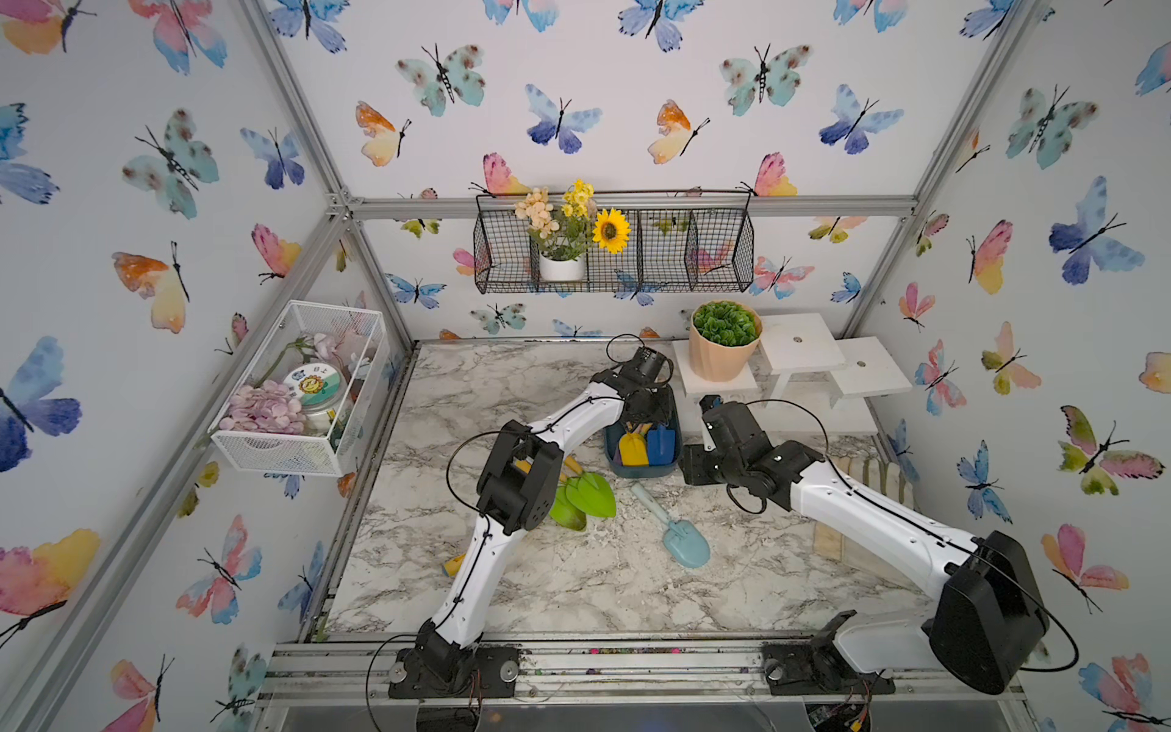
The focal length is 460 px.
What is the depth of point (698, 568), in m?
0.862
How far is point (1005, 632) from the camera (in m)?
0.418
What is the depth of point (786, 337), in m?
0.922
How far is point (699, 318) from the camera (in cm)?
88.2
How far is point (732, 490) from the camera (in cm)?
96.8
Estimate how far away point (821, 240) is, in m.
1.038
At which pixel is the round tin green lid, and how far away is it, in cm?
(320, 388), 66.5 cm
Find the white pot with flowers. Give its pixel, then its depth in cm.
(570, 224), 88.3 cm
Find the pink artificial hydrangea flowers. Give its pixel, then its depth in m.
(269, 406), 0.609 m
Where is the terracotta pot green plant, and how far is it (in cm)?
(725, 334), 85.2 cm
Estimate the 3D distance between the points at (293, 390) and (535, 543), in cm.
49.1
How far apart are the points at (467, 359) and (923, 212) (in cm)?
108.4
